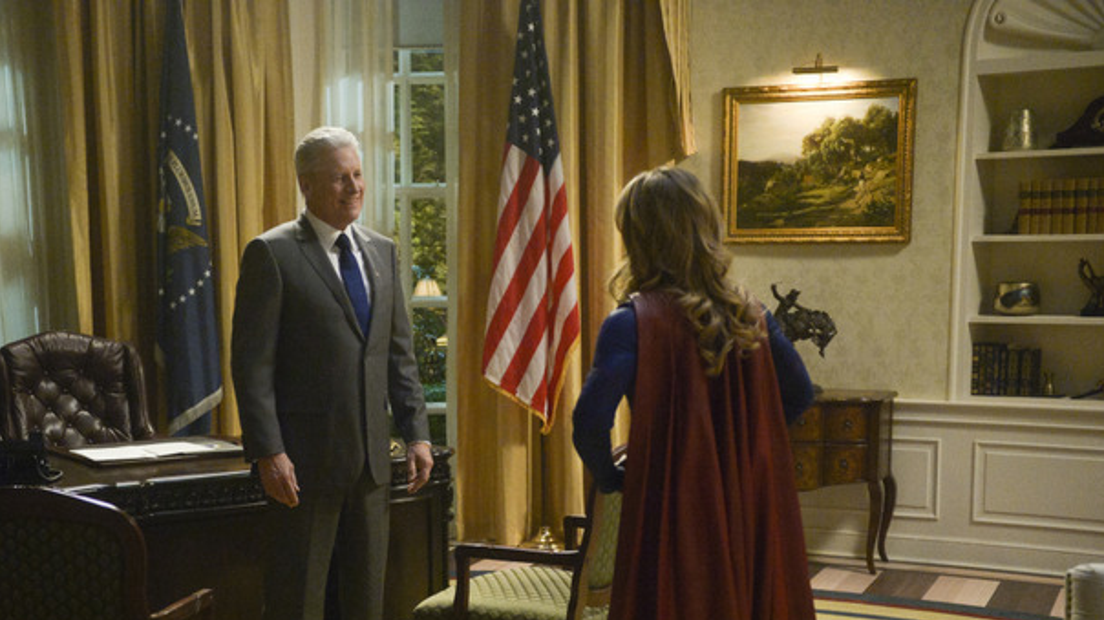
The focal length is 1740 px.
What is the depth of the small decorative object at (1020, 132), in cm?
829.3
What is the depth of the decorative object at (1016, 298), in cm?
838.3
